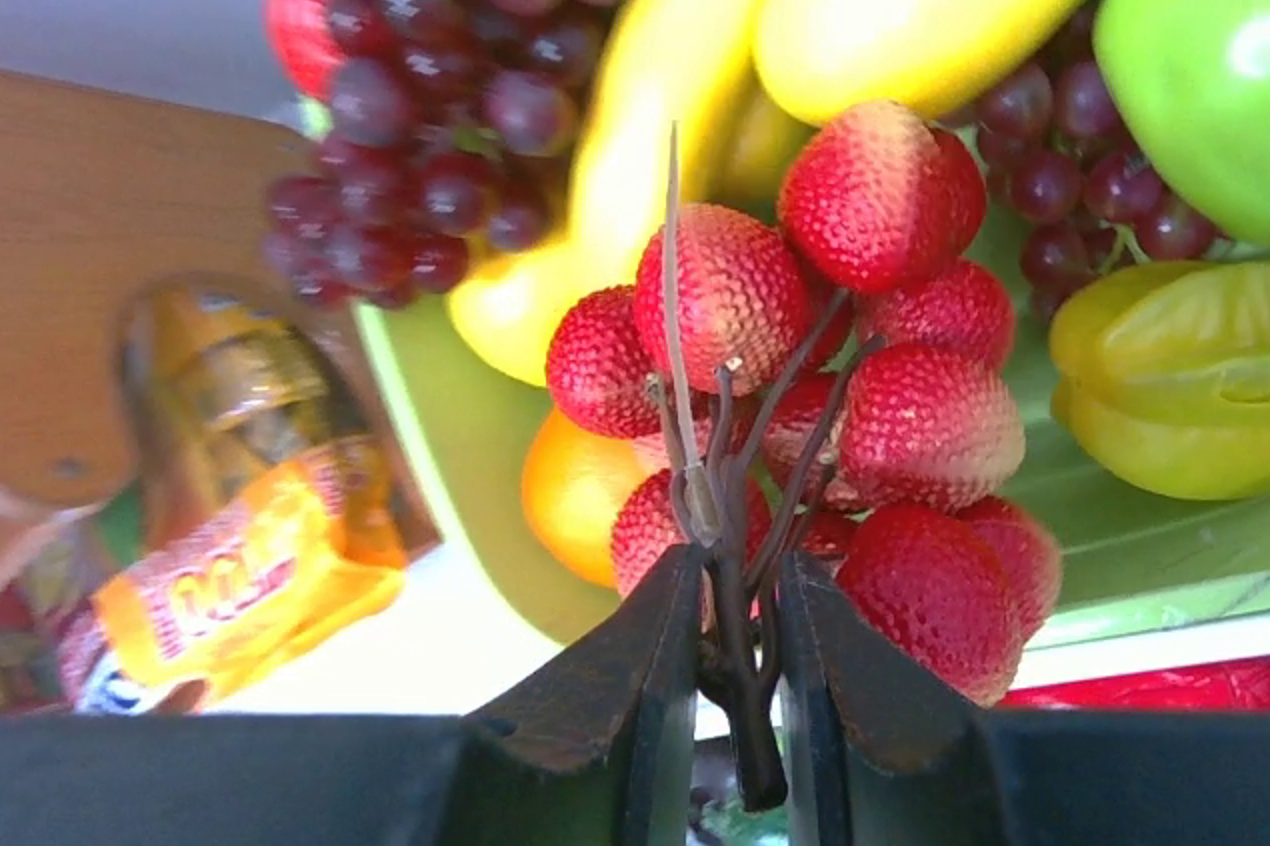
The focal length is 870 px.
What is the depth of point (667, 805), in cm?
8.1
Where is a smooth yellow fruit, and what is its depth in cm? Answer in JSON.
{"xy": [913, 41], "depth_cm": 19.2}
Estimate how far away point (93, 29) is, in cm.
29.0
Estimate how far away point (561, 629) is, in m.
0.279
